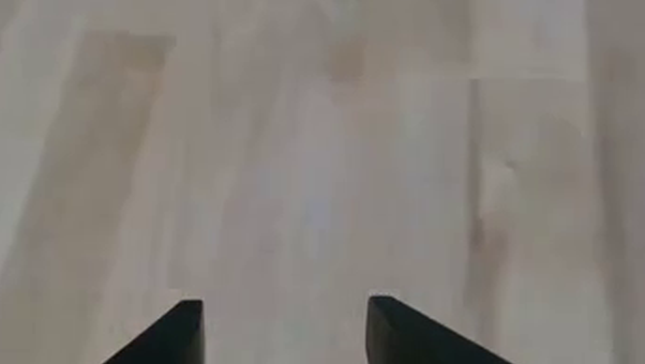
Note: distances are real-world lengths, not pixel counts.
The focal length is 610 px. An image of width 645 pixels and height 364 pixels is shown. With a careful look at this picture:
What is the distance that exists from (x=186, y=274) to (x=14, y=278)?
0.074 m

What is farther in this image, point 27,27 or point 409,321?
point 27,27

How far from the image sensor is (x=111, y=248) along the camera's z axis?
0.240m

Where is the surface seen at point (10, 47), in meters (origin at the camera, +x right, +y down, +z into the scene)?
(-0.161, -0.070, 0.296)

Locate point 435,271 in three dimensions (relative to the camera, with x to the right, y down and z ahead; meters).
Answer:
(0.041, 0.033, 0.234)

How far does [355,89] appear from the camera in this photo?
0.275 m

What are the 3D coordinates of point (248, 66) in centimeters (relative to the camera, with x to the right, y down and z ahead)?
(-3.5, -5.3, 28.4)

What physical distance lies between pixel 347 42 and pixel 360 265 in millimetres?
110

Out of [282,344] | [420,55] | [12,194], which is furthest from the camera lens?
[420,55]

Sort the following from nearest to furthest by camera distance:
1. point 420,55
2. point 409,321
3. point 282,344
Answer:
point 409,321
point 282,344
point 420,55

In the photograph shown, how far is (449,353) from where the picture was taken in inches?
3.28

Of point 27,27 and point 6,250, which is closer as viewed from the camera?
point 6,250

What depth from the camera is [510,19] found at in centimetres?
29.1

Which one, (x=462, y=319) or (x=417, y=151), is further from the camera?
(x=417, y=151)

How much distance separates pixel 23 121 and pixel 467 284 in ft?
0.689

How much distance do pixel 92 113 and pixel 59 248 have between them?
69mm

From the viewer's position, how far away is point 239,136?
10.46 inches

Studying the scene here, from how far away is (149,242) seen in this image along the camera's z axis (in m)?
0.242

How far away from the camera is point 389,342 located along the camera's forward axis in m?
0.094

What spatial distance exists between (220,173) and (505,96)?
0.124 metres

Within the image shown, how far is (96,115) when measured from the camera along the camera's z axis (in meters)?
0.273

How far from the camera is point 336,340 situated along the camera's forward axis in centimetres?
22.1

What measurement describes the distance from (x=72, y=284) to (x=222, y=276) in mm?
62
